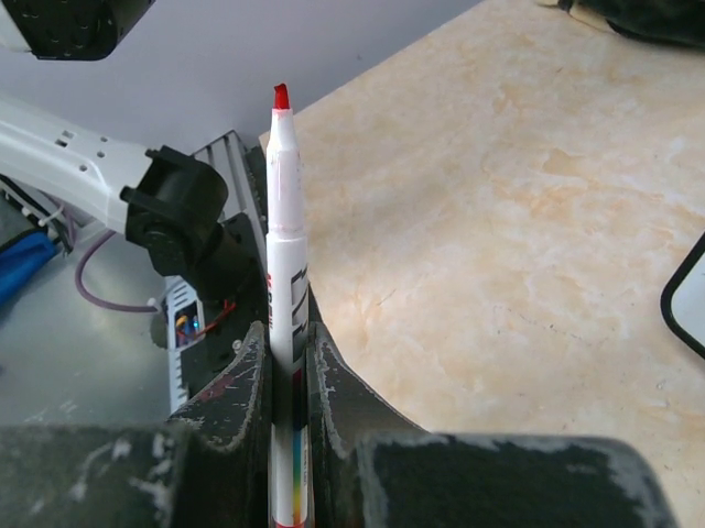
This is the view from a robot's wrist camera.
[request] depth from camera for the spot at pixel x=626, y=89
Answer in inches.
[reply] 17.5 in
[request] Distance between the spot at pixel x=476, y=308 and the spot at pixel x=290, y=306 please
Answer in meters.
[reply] 0.274 m
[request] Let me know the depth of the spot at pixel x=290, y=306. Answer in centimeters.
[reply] 11.7 cm
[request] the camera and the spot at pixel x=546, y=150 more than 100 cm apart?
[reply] no
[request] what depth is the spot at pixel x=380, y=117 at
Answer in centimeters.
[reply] 57.4 cm
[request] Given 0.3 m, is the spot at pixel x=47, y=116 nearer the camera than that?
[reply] no
